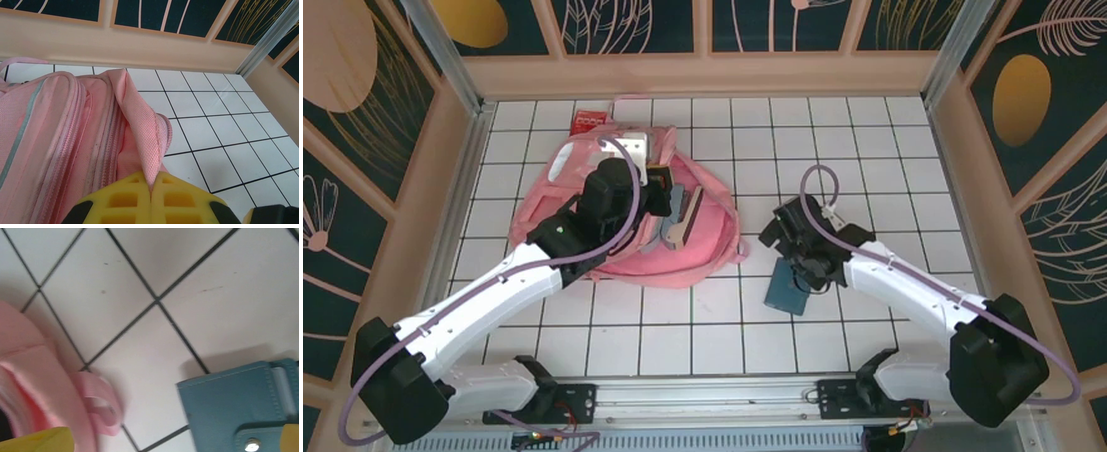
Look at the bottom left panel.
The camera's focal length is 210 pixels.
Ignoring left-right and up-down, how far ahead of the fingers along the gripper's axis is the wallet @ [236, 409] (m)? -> 0.045
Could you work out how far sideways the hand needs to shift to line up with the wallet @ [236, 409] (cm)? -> right: 4.2
